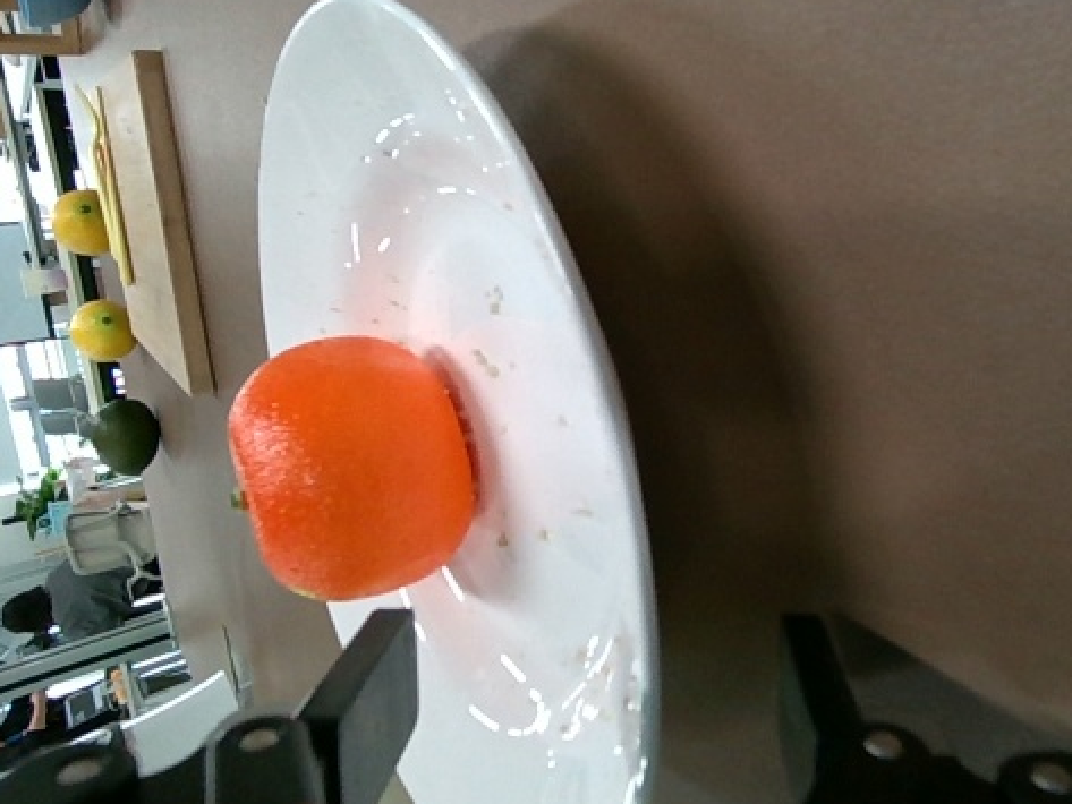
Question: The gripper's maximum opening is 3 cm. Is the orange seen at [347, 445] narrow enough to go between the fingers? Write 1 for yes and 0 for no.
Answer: 0

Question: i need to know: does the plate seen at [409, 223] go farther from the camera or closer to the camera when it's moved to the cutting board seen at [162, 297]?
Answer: Farther.

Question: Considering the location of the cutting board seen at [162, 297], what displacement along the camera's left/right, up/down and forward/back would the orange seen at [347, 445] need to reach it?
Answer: Left: 29.5 cm, up: 5.6 cm and forward: 43.3 cm.

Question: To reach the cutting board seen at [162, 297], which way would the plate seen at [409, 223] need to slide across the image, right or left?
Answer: Left.

